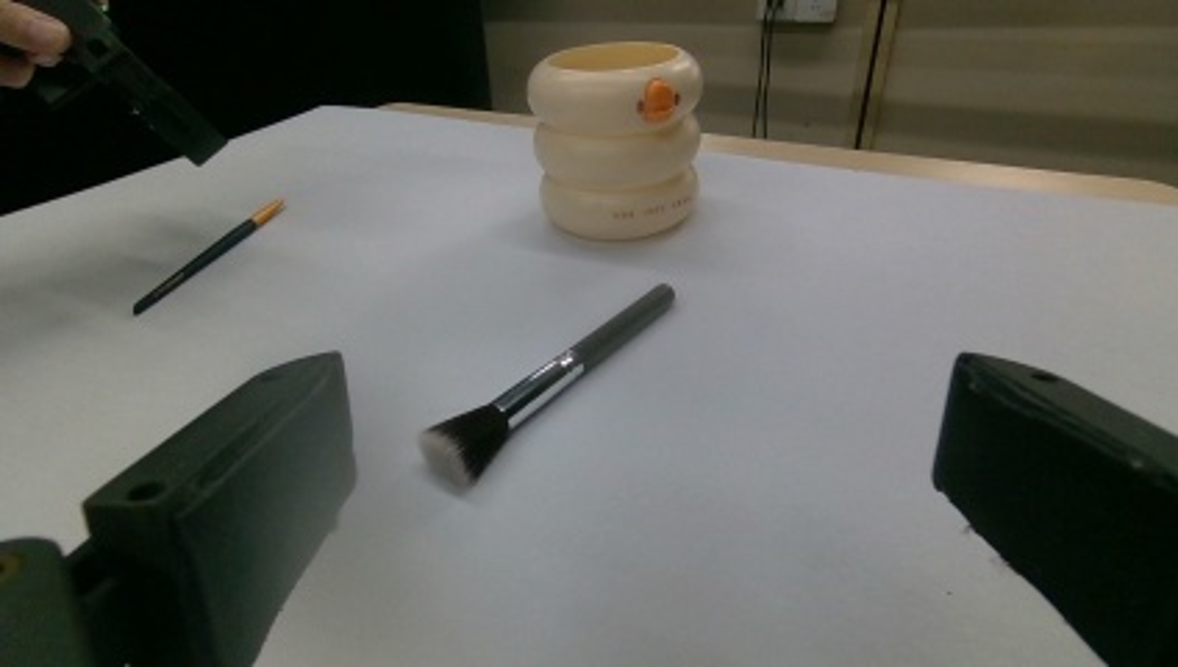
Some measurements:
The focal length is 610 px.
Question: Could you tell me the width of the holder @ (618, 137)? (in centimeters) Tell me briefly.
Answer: From the image, the width of the holder @ (618, 137) is estimated at 9.6cm.

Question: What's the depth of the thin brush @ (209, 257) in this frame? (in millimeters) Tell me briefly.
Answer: From the lens, the thin brush @ (209, 257) is about 390mm away.

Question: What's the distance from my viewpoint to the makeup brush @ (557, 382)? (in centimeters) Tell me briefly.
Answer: The makeup brush @ (557, 382) has a depth from the camera of 25.5cm.

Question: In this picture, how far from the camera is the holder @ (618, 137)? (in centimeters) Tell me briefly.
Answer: The holder @ (618, 137) appears at a camera distance of 33.2cm.

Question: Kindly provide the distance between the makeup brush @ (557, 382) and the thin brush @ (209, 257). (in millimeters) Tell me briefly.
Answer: From the makeup brush @ (557, 382) to the thin brush @ (209, 257) it is 278mm.

